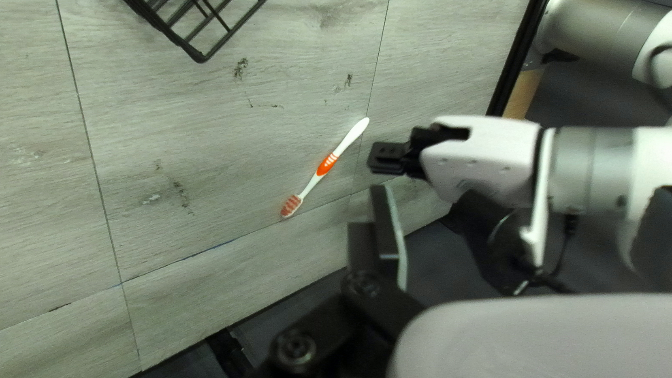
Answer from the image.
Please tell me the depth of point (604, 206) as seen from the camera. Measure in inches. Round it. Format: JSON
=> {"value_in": 14}
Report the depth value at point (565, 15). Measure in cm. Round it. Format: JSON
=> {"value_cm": 65}
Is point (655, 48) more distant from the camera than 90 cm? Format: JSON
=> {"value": false}
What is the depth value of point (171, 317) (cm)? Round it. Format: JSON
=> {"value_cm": 51}
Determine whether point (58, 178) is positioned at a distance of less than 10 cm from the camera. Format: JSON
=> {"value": false}
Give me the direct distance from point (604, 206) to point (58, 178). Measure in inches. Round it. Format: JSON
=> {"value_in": 17}
